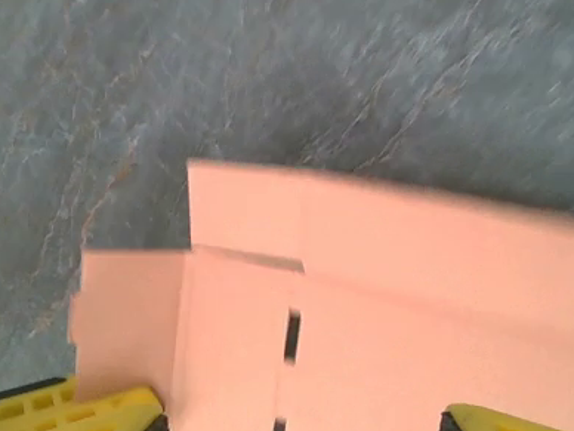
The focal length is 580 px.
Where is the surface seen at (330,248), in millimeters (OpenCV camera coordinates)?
(16, 12, 207)

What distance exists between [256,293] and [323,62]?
9.8 centimetres

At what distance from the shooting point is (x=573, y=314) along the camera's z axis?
0.569 ft

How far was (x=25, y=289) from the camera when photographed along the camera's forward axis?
401 mm

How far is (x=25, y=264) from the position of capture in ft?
1.306

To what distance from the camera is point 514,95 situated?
0.635ft

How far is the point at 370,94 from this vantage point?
227mm

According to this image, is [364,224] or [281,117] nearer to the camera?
[364,224]

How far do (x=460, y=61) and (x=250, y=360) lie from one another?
13.7cm

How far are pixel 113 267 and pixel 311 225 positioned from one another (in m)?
0.075

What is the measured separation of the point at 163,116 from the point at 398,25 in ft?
0.450

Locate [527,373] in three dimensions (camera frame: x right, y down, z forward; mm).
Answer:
(77, 51, 183)

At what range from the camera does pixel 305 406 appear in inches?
8.81

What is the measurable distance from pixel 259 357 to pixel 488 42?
0.144 metres

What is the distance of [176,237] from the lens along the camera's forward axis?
30.3cm

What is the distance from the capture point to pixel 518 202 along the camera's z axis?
196 millimetres

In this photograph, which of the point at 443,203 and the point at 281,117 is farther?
the point at 281,117

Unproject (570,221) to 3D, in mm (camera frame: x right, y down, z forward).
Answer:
(93, 2, 186)

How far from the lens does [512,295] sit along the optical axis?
0.595ft

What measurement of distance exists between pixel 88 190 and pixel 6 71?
0.388 ft

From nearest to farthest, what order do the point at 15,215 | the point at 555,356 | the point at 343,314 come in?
the point at 555,356 → the point at 343,314 → the point at 15,215

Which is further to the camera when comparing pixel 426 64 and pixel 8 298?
pixel 8 298

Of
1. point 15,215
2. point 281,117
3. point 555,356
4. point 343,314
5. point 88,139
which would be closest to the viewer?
point 555,356
